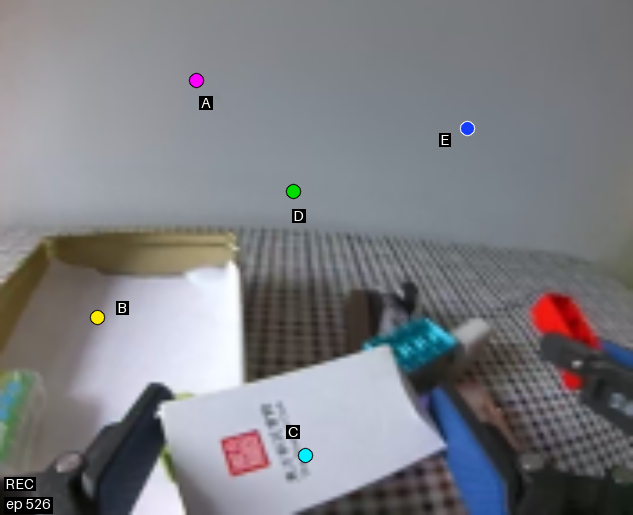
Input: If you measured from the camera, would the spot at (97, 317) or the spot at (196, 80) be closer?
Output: The spot at (97, 317).
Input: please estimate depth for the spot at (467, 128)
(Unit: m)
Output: Around 0.454 metres.
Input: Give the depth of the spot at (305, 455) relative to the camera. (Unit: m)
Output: Around 0.084 metres.
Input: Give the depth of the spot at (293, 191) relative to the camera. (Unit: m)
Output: Around 0.470 metres.
